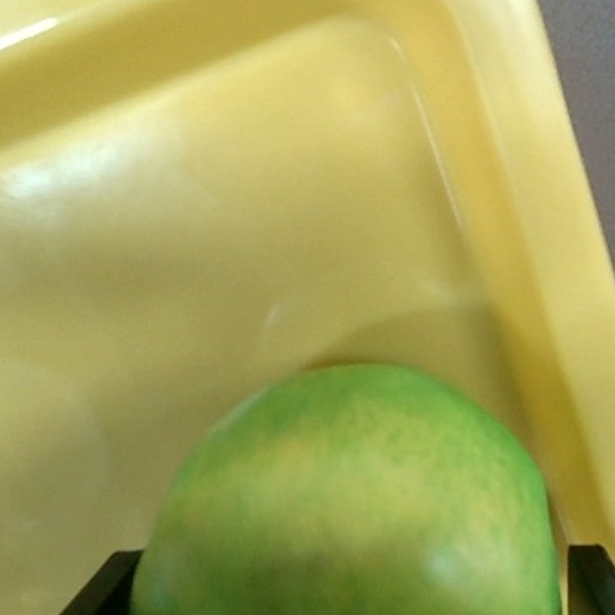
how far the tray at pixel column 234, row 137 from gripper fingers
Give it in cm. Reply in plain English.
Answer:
It's 9.9 centimetres.
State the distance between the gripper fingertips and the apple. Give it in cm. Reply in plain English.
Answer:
Something like 6.3 centimetres.
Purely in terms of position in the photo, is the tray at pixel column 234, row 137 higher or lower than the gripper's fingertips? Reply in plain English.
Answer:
The tray at pixel column 234, row 137 is higher in the photo.
